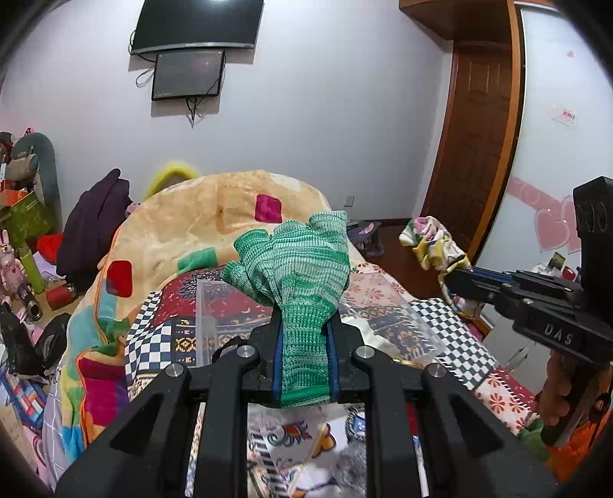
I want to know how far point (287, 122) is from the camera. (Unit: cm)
I'd estimate 135.0 centimeters.
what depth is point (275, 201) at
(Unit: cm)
71.1 centimeters or so.
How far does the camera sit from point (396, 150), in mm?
Maybe 1787 millimeters.
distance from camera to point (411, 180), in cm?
203.6 centimeters or so.
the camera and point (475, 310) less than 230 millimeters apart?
Yep.
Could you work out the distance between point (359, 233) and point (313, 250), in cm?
My estimate is 141.5 centimeters.
